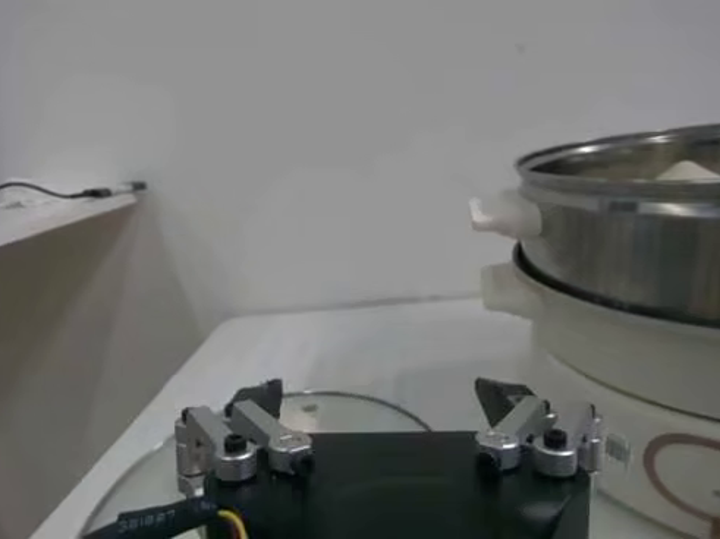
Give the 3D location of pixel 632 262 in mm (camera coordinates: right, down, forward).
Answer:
(149, -4, 263)

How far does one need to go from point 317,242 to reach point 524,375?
13.79 inches

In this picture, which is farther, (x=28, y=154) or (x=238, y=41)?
(x=28, y=154)

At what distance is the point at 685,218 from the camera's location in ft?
0.77

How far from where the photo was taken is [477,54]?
612 millimetres

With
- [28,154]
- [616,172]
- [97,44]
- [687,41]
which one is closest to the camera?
[616,172]

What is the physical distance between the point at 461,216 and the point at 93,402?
70.1cm

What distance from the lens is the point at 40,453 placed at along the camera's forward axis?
2.896 feet

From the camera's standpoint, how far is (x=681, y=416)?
10.61 inches

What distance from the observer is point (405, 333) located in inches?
24.45

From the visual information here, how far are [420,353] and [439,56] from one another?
0.38m

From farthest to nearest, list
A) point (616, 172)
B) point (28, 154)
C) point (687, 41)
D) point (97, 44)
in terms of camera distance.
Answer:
point (28, 154)
point (97, 44)
point (687, 41)
point (616, 172)

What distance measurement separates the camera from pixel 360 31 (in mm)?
620

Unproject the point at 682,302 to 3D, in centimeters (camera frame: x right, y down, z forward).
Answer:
(16.7, 1.7, 24.9)

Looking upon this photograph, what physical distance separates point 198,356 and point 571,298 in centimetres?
48.7

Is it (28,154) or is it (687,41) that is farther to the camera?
(28,154)

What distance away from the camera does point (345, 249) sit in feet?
2.33

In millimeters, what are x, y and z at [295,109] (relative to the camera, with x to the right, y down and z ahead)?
(-89, -219, 659)

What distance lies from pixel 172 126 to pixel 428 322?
1.491 feet

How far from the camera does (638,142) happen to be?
445 mm

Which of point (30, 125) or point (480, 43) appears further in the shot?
point (30, 125)

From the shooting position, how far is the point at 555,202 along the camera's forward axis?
304 millimetres

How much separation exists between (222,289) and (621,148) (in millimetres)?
565
